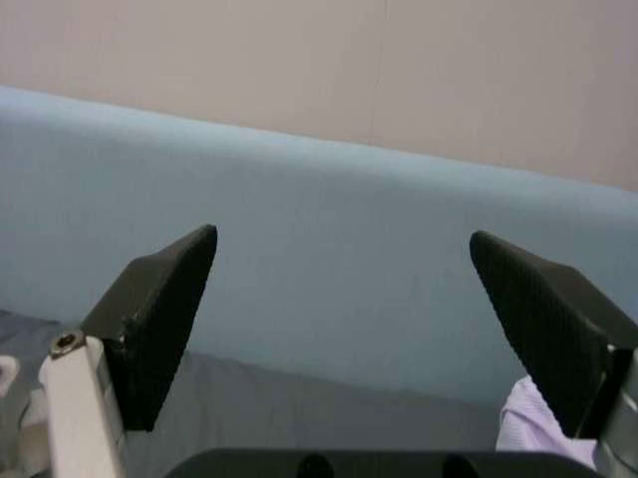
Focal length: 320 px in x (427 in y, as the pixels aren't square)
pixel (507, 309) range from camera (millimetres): 105
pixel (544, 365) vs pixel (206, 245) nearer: pixel (544, 365)
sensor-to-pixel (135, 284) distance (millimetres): 87
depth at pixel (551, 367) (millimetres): 88
